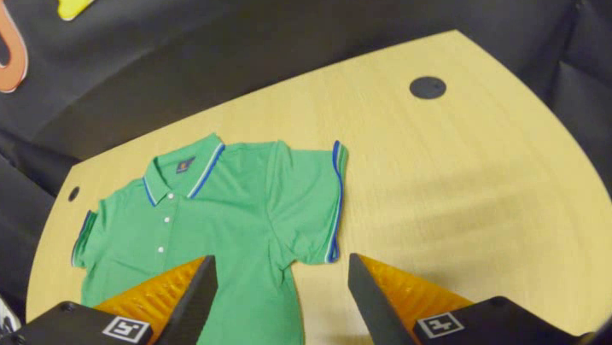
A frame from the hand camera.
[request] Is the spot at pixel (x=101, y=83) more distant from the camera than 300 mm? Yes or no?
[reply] Yes
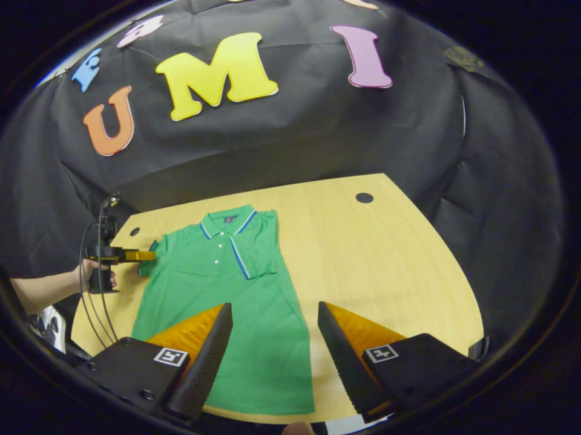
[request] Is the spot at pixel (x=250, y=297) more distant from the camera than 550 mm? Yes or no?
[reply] No
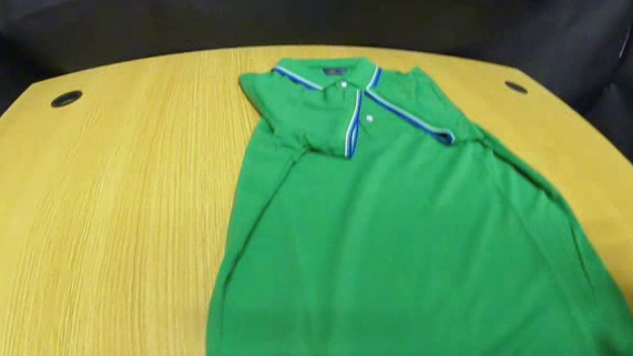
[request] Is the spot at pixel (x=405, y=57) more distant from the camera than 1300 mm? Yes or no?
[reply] No
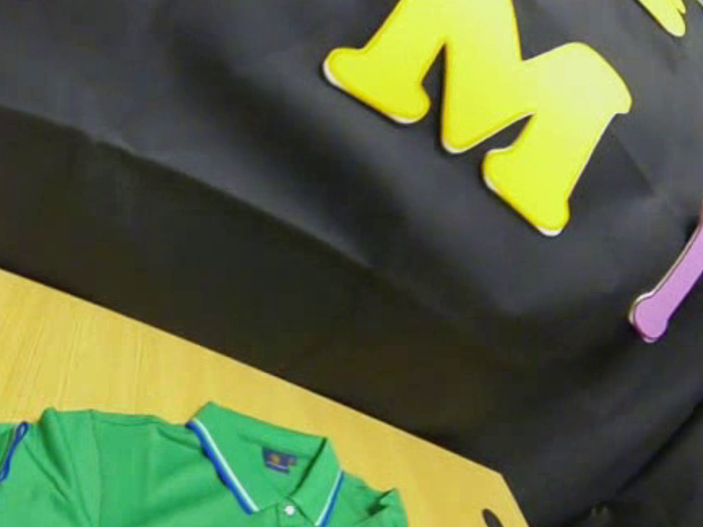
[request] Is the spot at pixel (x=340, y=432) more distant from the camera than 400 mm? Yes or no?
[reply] Yes
